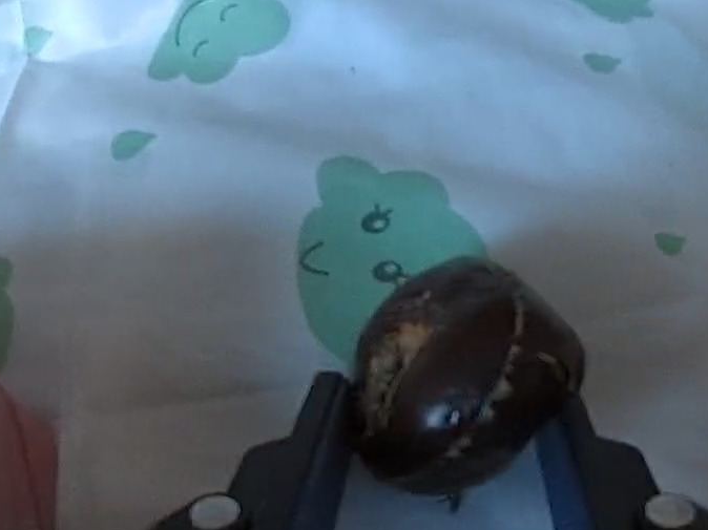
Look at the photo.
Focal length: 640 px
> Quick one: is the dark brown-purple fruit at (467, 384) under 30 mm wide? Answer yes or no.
No.
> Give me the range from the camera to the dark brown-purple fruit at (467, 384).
Around 3.8 in.
